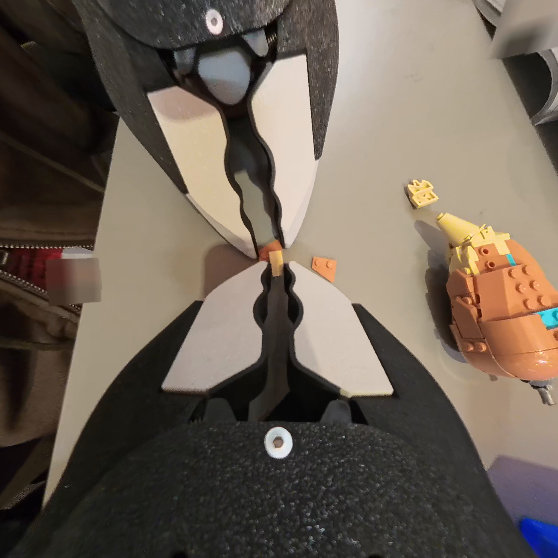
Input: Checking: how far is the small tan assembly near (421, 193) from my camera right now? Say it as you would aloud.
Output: Seven inches
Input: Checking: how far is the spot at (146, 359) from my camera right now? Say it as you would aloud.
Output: Three inches
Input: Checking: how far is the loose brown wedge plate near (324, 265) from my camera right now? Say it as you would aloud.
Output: Six inches
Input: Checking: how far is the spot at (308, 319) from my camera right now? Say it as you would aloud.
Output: Three inches
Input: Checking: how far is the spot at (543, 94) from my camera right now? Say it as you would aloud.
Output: Seven inches
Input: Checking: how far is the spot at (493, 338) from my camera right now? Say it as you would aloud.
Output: Five inches
